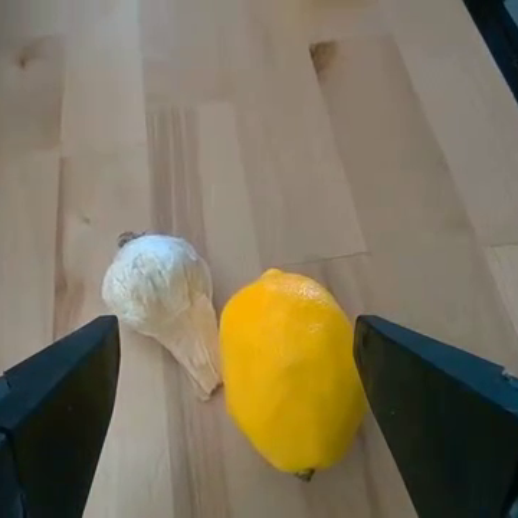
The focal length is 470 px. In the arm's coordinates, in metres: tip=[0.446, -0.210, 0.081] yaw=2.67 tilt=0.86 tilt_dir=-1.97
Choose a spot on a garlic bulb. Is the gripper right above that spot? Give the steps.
Garlic bulb: at (157, 287)
Going straight down, the gripper lands at: (238, 389)
Error right in the picture ≈ -0.028 m
Error up in the picture ≈ 0.036 m
Picture right, in the arm's axes = (cos(yaw), sin(yaw)) = (cos(2.67), sin(2.67)) = (-0.891, 0.454)
Picture up, in the arm's axes = (-sin(yaw), cos(yaw)) = (-0.454, -0.891)
Move = error right × picture right + error up × picture up = -0.028 × (-0.891, 0.454) + 0.036 × (-0.454, -0.891) = (0.009, -0.045) m
New position = tip + move = (0.446, -0.210) + (0.009, -0.045) = (0.455, -0.255) m
Length of the move = √(0.009² + (-0.045)²) = 0.046 m
Lined up (within 0.02 m)? 0.046 ≥ 0.02, so no
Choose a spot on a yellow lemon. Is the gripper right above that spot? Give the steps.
Yellow lemon: at (292, 382)
Going straight down, the gripper lands at: (238, 389)
Error right in the picture ≈ 0.016 m
Error up in the picture ≈ 0.000 m
Picture right, in the arm's axes = (cos(yaw), sin(yaw)) = (cos(2.67), sin(2.67)) = (-0.891, 0.454)
Picture up, in the arm's axes = (-sin(yaw), cos(yaw)) = (-0.454, -0.891)
Move = error right × picture right + error up × picture up = 0.016 × (-0.891, 0.454) + 0.000 × (-0.454, -0.891) = (-0.014, 0.007) m
New position = tip + move = (0.446, -0.210) + (-0.014, 0.007) = (0.432, -0.203) m
Length of the move = √((-0.014)² + 0.007²) = 0.016 m
Lined up (within 0.02 m)? 0.016 < 0.02, so yes
